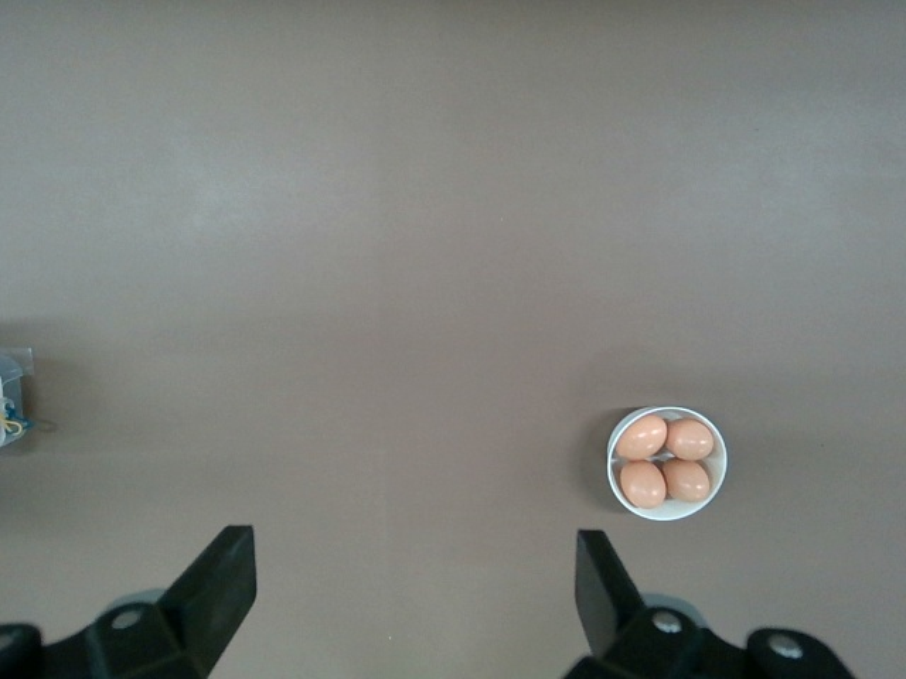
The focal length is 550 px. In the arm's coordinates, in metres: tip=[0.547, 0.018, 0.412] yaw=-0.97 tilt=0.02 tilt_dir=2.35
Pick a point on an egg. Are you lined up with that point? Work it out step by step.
Egg: at (643, 437)
Going straight down, the gripper lands at: (451, 351)
Offset right in the image ≈ 0.189 m
Offset up in the image ≈ -0.083 m
Image right, in the arm's axes = (cos(yaw), sin(yaw)) = (cos(-0.97), sin(-0.97)) = (0.565, -0.825)
Image up, in the arm's axes = (-sin(yaw), cos(yaw)) = (0.825, 0.565)
Move = offset right × image right + offset up × image up = 0.189 × (0.565, -0.825) + (-0.083) × (0.825, 0.565) = (0.038, -0.203) m
Target = tip + move = (0.547, 0.018) + (0.038, -0.203) = (0.585, -0.185) m
Distance to move = √(0.038² + (-0.203)²) = 0.207 m
Lined up (within 0.02 m)? 0.207 ≥ 0.02, so no
